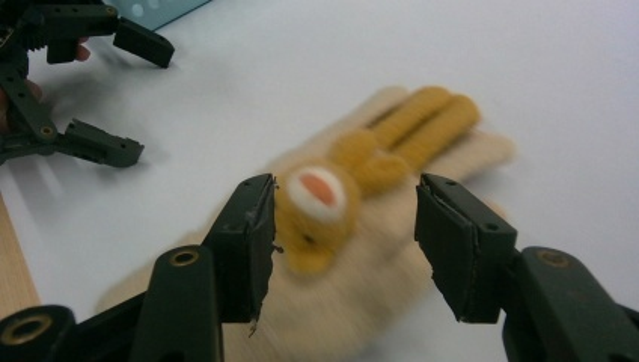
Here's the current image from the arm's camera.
Give me the depth of the spot at (121,61). Measure in centimeters.
27.4
does the spot at (351,187) sit further than 40 cm away from the lens
(Y/N)
N
Find which of the spot at (522,217) and the spot at (262,202) lies farther from the camera.
spot at (522,217)
At what distance from the camera does the spot at (131,109) appear, in centimeters?
24.3
How far does the camera sit from the spot at (44,168), in centimeters?
22.1
